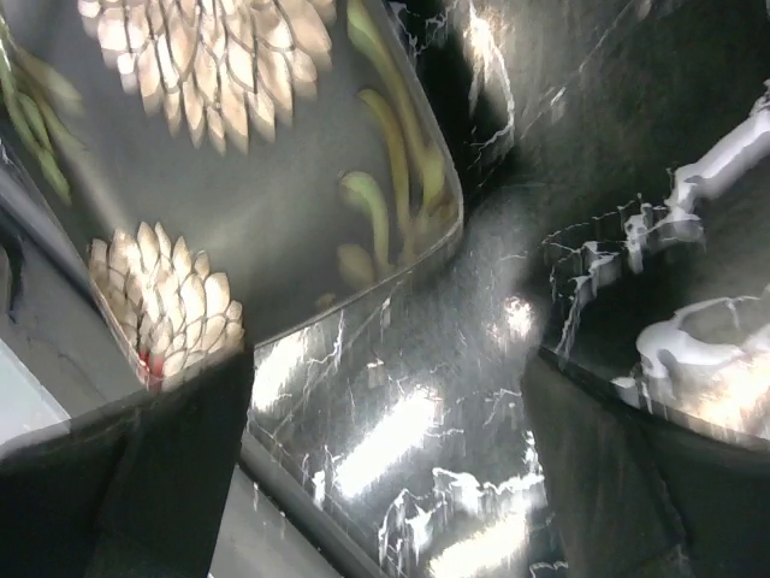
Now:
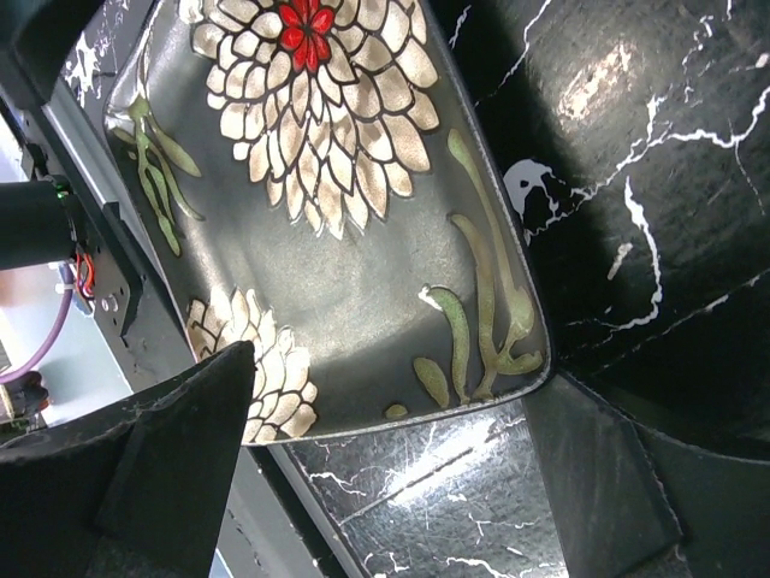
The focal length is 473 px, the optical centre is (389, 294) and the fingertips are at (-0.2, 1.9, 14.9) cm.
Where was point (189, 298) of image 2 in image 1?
[87, 237]
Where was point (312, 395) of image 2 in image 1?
[237, 312]
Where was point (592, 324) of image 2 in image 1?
[463, 147]
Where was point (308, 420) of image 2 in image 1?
[237, 336]
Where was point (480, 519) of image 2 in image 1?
[399, 377]
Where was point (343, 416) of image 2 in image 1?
[273, 321]
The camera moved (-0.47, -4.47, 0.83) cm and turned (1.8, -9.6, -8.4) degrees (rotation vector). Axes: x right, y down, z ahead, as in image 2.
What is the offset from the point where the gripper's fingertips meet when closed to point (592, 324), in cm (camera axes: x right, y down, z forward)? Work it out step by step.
Same point in image 1: (463, 147)
Lens distortion: small
Without the rotation = (463, 147) rotated by (-1.8, 9.6, 8.4) degrees = (567, 176)
Shift in y = 176 − 324 = -148 px
Pixels from centre = 176 − 294 = -118 px
Depth = (focal length × move down − pixels from centre × move ahead) / shift = (473 × (-4.47) − (-118) × 0.83) / (-148) = (-2114.31 − (-97.94)) / (-148) = -2016.37 / (-148) = 13.6 cm
Right of the camera = (x − centre x) × depth / focal length = (592 − 389) × 13.6 / 473 = 5.8 cm
Down from the camera = (y − centre y) × depth / focal length = (324 − 294) × 13.6 / 473 = 0.9 cm
From the fingertips = (right, down, depth) − fingertips = (5.8, 0.9, 13.6) − (-0.2, 1.9, 14.9) = (6.0, -1.0, -1.3) cm
Between the fingers? no
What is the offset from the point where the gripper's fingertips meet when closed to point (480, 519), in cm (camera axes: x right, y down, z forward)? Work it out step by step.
Same point in image 1: (399, 377)
Lens distortion: small
Without the rotation = (399, 377) rotated by (-1.8, 9.6, 8.4) degrees = (466, 400)
Shift in y = 400 − 519 = -119 px
Pixels from centre = 400 − 294 = 106 px
Depth = (focal length × move down − pixels from centre × move ahead) / shift = (473 × (-4.47) − 106 × 0.83) / (-119) = (-2114.31 − 87.98) / (-119) = -2202.29 / (-119) = 18.5 cm
Right of the camera = (x − centre x) × depth / focal length = (480 − 389) × 18.5 / 473 = 3.6 cm
Down from the camera = (y − centre y) × depth / focal length = (519 − 294) × 18.5 / 473 = 8.8 cm
From the fingertips = (right, down, depth) − fingertips = (3.6, 8.8, 18.5) − (-0.2, 1.9, 14.9) = (3.8, 6.9, 3.6) cm
Between the fingers? no
